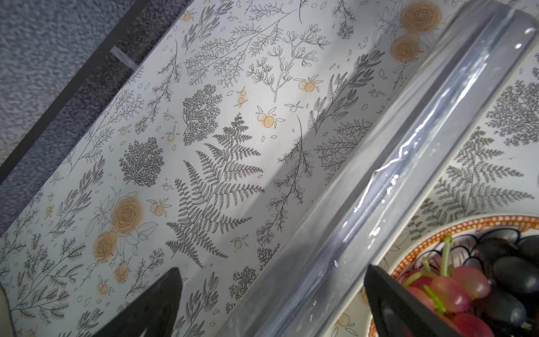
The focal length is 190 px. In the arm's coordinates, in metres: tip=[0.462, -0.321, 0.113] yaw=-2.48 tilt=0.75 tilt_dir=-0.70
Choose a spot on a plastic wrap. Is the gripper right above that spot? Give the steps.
Plastic wrap: at (328, 242)
Going straight down, the gripper lands at: (290, 249)
Gap right in the picture ≈ 0.030 m
Gap up in the picture ≈ 0.013 m
Picture right, in the arm's axes = (cos(yaw), sin(yaw)) = (cos(-2.48), sin(-2.48)) = (-0.789, -0.614)
Picture up, in the arm's axes = (-sin(yaw), cos(yaw)) = (0.614, -0.789)
Move = gap right · picture right + gap up · picture up = 0.030 · (-0.789, -0.614) + 0.013 · (0.614, -0.789) = (-0.016, -0.029) m
New position = tip + move = (0.462, -0.321) + (-0.016, -0.029) = (0.446, -0.350) m
Distance to move = √((-0.016)² + (-0.029)²) = 0.033 m
Lined up (within 0.02 m)? 0.033 ≥ 0.02, so no
